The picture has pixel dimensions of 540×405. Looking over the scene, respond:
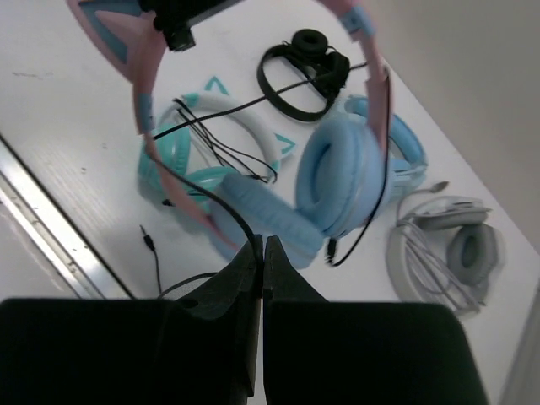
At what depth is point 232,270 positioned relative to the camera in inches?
3.89

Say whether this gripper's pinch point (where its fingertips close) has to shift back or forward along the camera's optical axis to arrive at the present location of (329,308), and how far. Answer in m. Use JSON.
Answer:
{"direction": "back", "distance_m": 0.116}

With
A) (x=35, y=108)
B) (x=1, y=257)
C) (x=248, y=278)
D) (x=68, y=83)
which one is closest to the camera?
(x=248, y=278)

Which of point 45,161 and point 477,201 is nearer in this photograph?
point 45,161

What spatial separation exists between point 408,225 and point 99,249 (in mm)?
448

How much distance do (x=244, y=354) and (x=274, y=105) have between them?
533mm

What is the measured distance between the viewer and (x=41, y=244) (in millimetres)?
360

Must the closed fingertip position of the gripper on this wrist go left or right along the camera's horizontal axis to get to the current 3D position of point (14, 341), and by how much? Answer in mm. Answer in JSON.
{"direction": "left", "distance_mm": 19}

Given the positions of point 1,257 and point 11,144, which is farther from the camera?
point 11,144

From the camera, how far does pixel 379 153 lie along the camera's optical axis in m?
0.237

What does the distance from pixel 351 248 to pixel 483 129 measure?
41.6 centimetres

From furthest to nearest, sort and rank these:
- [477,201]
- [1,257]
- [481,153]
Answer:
[481,153] → [477,201] → [1,257]

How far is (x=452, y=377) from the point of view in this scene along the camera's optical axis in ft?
0.095

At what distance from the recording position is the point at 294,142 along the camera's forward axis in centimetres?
52.1

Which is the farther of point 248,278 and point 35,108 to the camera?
point 35,108

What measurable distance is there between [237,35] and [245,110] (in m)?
0.171

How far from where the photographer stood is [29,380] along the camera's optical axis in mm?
29

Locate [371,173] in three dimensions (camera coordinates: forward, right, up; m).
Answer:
(0.229, 0.065, 0.018)

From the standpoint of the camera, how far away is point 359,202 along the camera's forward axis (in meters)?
0.228

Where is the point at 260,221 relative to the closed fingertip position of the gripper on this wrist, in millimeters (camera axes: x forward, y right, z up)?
(84, -6, 4)

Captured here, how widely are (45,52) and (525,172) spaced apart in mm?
866

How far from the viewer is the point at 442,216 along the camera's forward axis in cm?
54.5

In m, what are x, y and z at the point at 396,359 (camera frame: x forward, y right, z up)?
(0.030, 0.011, -0.014)

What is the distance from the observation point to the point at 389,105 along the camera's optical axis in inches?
9.28

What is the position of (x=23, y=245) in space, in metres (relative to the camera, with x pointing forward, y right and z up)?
(0.350, -0.272, -0.049)

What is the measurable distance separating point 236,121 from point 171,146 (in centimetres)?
16.3

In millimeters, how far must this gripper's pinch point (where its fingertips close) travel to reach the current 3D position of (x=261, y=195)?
90
